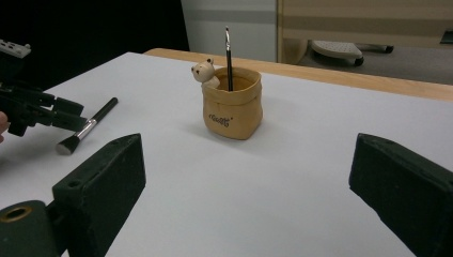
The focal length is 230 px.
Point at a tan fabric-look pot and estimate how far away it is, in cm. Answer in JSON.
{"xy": [232, 108], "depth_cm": 28.7}
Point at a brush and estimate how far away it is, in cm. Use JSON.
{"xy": [65, 147], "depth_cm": 33.4}
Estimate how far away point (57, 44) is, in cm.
111.1
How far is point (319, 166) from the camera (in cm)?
26.6
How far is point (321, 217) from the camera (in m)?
0.218
